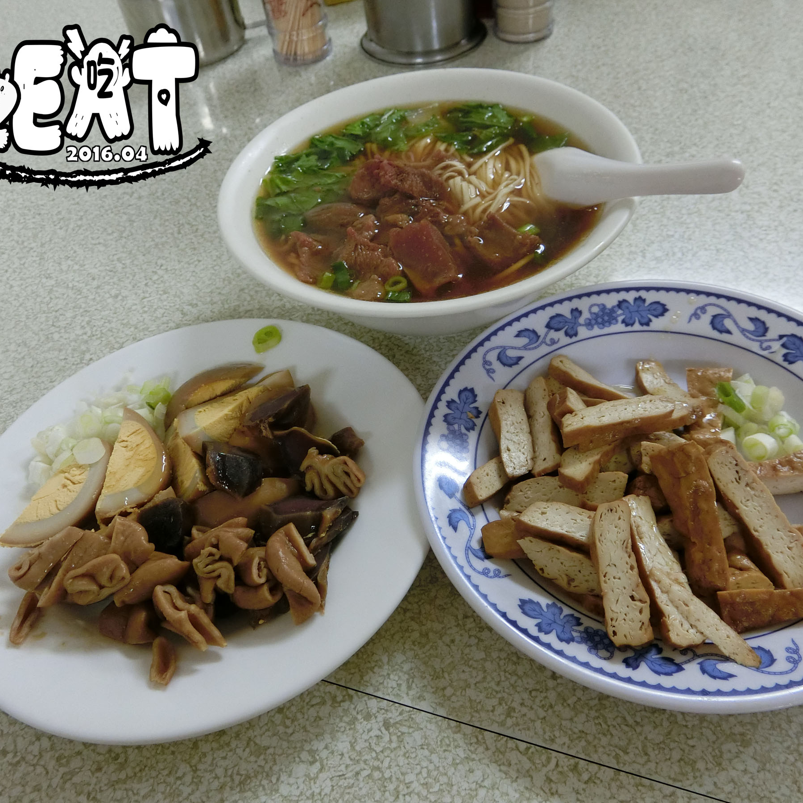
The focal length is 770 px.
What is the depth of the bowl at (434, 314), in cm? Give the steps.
Edges: (217, 203), (634, 203)
Physical span across the view ~ 21.4 cm
Span in the image = 634 - 217 = 417 px
Depth = focal length * physical span / span in the image = 770 * 21.4 / 417 = 39.5 cm
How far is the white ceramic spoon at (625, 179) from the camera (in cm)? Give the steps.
Edges: (535, 167), (740, 184)
Physical span across the view ~ 9.7 cm
Span in the image = sqrt((740 - 535)**2 + (184 - 167)**2) = 206 px
Depth = focal length * physical span / span in the image = 770 * 9.7 / 206 = 36.3 cm
